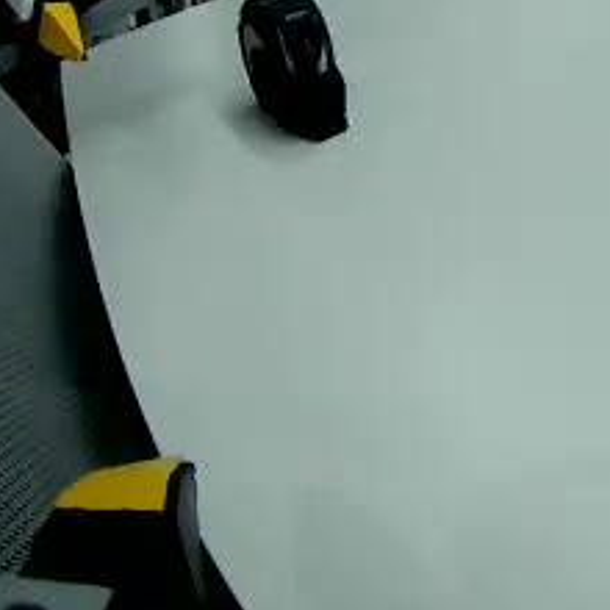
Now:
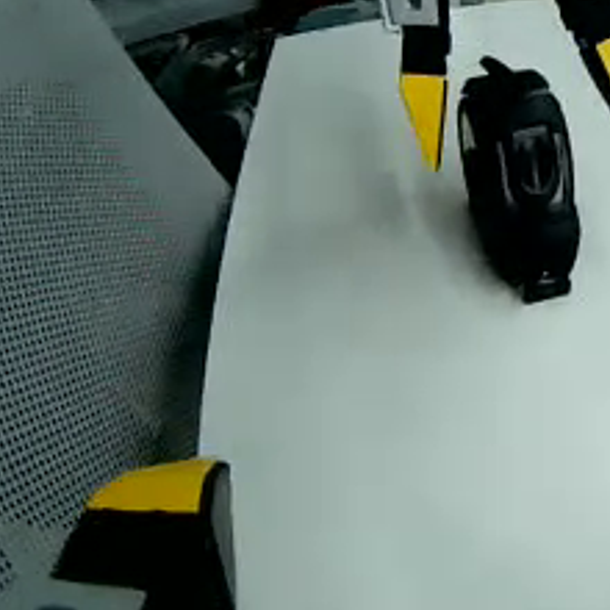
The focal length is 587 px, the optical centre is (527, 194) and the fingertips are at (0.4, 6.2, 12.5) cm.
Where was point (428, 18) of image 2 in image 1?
out of view
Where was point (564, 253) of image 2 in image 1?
[337, 99]
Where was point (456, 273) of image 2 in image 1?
[256, 140]
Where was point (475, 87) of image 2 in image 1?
[250, 5]
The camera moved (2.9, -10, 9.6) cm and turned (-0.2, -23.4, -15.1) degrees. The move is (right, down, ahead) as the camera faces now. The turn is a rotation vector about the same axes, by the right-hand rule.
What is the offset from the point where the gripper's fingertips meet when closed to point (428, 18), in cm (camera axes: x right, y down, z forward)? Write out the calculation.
Match in image 1: out of view, so can't triangulate
Depth by eye ≈ 26.1 cm
Right of the camera ≈ -4.6 cm
Down from the camera ≈ -8.2 cm
Offset = (right, down, depth) − fingertips = (-4.6, -8.2, 26.1) − (0.4, 6.2, 12.5) = (-5.0, -14.4, 13.6) cm
Is that point where the fingertips would close? no
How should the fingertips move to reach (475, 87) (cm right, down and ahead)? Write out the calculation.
Match in image 1: (250, 5)
Lens distortion: too large to triangulate
Depth by eye ≈ 28.6 cm
Right of the camera = (x − centre x) × depth / focal length = (475 − 527) × 28.6 / 587 = -2.5 cm
Down from the camera = (y − centre y) × depth / focal length = (87 − 194) × 28.6 / 587 = -5.2 cm
Offset = (right, down, depth) − fingertips = (-2.5, -5.2, 28.6) − (0.4, 6.2, 12.5) = (-2.9, -11.4, 16.1) cm
Is that point where the fingertips would close? no
